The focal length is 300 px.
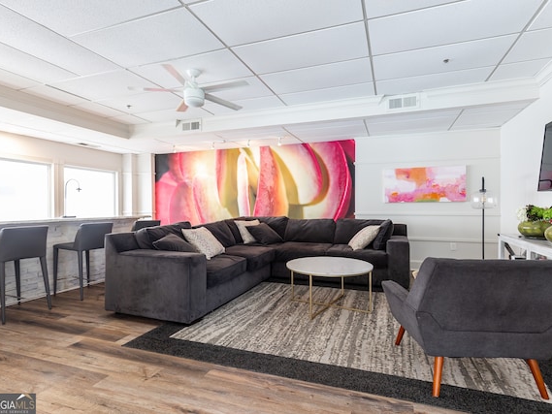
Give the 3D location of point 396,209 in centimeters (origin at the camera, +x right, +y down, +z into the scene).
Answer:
(209, 5, 511)

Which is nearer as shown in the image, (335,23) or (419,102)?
(335,23)

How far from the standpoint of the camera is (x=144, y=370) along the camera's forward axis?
2.09 m

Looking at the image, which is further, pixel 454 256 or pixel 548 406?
pixel 454 256

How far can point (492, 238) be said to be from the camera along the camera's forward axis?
15.1 ft

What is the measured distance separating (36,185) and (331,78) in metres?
5.59

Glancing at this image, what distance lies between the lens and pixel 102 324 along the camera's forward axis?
116 inches

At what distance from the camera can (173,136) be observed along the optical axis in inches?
203

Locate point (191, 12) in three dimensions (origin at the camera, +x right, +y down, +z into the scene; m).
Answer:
(-0.61, -1.42, 2.20)

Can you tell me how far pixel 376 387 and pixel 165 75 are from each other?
136 inches

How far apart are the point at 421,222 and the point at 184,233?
3793 mm

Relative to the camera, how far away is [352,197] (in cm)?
534

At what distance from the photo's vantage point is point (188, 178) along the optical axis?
658 centimetres

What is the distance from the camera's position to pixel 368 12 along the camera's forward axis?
7.09 ft

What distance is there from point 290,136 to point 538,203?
138 inches

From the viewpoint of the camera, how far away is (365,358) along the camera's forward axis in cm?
221

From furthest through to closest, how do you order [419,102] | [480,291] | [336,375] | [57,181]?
[57,181], [419,102], [336,375], [480,291]

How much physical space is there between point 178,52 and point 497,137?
470 centimetres

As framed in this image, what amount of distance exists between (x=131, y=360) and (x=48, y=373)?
504 mm

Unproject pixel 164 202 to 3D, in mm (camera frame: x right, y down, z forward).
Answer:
(-2521, -110, 6841)

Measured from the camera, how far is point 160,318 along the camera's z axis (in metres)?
2.92

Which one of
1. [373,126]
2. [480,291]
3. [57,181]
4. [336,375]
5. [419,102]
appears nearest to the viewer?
[480,291]

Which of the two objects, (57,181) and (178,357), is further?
(57,181)
